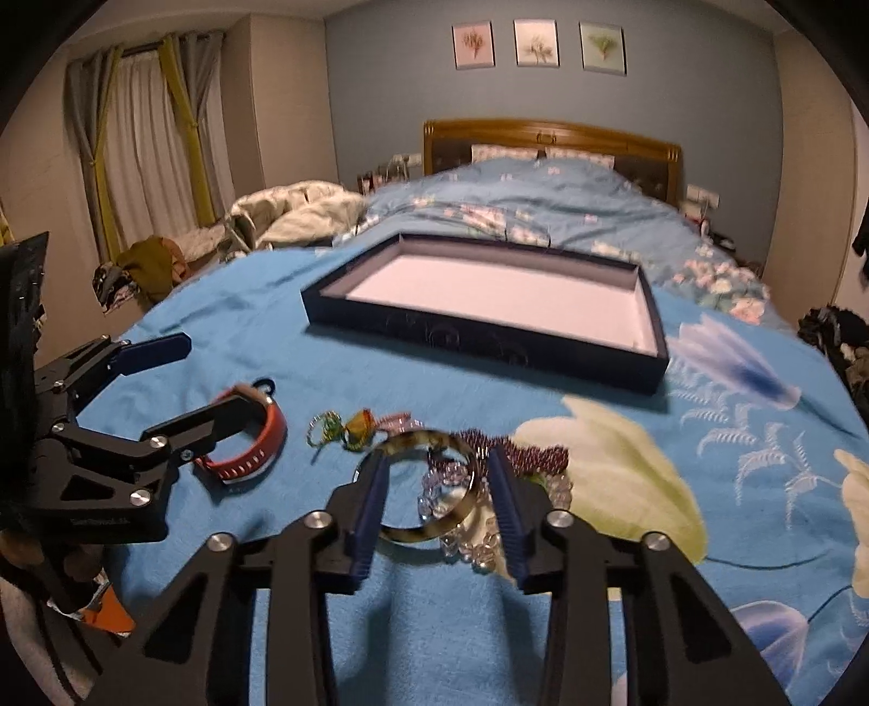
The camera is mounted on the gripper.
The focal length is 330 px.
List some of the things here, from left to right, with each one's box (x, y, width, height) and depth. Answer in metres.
1. pillow: [171, 222, 54, 41]; 1.688 m
2. beige blanket: [225, 181, 141, 69]; 0.832 m
3. black shallow box: [301, 234, 368, 160]; 0.280 m
4. green beaded ring: [306, 411, 38, 38]; 0.188 m
5. wooden headboard: [424, 119, 258, 87]; 1.461 m
6. pillow: [471, 144, 67, 19]; 1.862 m
7. pillow: [546, 147, 69, 22]; 1.557 m

